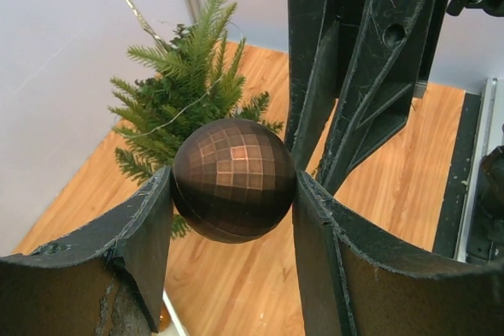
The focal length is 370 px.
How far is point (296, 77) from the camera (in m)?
0.171
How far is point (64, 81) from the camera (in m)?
0.723
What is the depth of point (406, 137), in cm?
73.3
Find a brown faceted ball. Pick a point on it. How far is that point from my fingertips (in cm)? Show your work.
Where the fingertips would meet: at (233, 177), depth ≈ 14.9 cm
Brown faceted ball: at (234, 169), depth ≈ 12.2 cm
Ahead = object depth − fingertip depth = 12.2 − 14.9 = -2.7 cm
Right of the fingertips ≈ 0.0 cm
Down from the fingertips ≈ -0.6 cm
Straight-line distance = √(ahead² + right² + down²) = √((-2.7)² + 0.0² + (-0.6)²) = 2.8 cm
